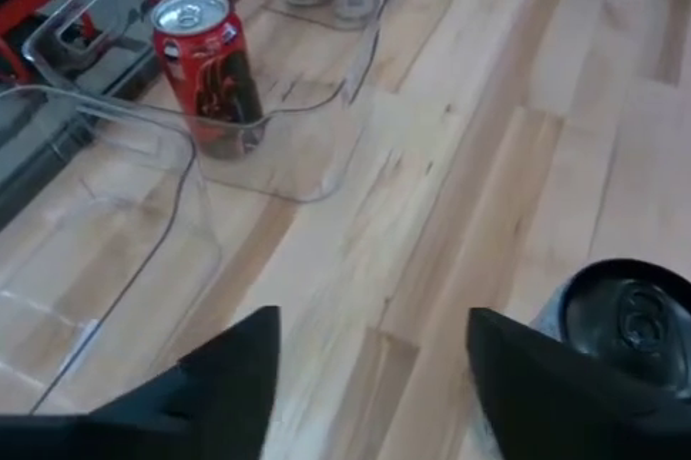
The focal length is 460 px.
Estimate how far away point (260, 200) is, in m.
0.39
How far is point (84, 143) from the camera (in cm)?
43.9
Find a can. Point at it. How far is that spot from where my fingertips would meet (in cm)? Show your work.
Where the fingertips would meet: pixel (374, 330), depth ≈ 11.0 cm
Can: pixel (200, 39), depth ≈ 31.6 cm
Ahead = object depth - fingertip depth = 31.6 - 11.0 = 20.6 cm
Right of the fingertips ≈ -10.1 cm
Down from the fingertips ≈ -16.4 cm
Straight-line distance = √(ahead² + right² + down²) = √(20.6² + (-10.1)² + (-16.4)²) = 28.2 cm
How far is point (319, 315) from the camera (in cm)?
33.3
